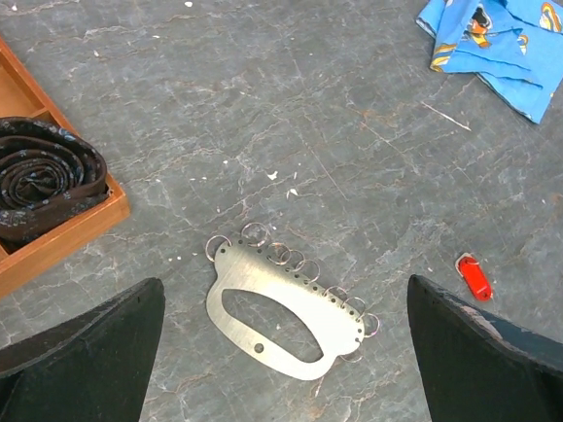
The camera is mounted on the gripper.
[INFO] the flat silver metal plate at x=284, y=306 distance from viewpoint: 37.1 centimeters.
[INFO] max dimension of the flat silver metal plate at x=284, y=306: 12.7 centimeters.
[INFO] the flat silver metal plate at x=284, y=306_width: 8.2 centimeters.
